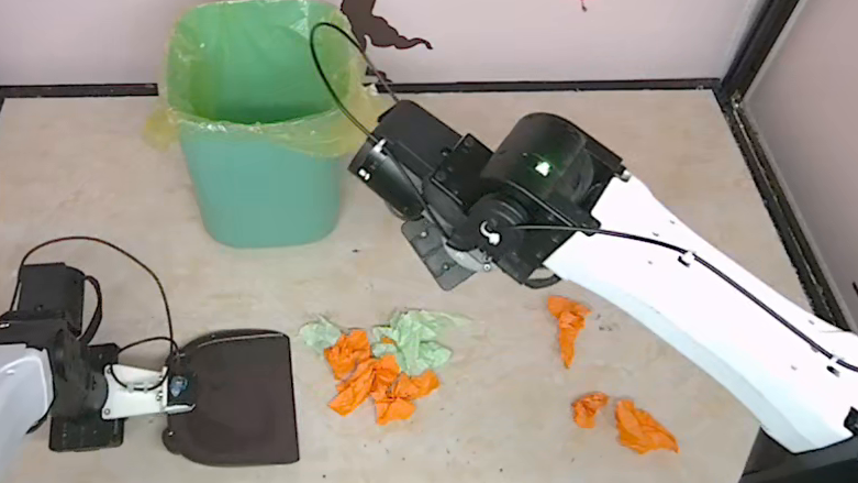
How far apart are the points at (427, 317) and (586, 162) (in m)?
0.54
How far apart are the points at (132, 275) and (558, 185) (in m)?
0.45
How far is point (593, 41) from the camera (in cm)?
122.7
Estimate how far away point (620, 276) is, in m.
0.46
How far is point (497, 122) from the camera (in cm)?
119.6
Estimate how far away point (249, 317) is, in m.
0.99
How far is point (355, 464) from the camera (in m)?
0.88
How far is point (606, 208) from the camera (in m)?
0.47
